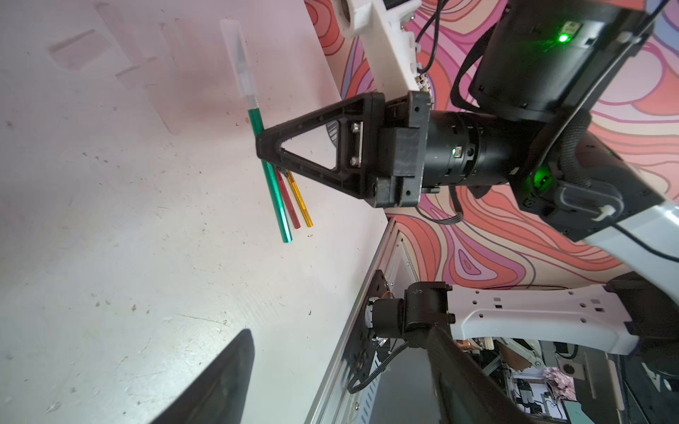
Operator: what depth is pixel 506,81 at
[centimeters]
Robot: about 15.8 centimeters
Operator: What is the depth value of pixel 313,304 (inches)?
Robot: about 13.1 inches
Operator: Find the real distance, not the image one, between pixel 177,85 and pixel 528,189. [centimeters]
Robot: about 32.9 centimeters
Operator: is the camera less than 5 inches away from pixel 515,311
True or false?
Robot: false
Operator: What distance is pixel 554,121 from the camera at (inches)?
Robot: about 6.4 inches
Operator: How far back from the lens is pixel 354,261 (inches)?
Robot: about 17.7 inches
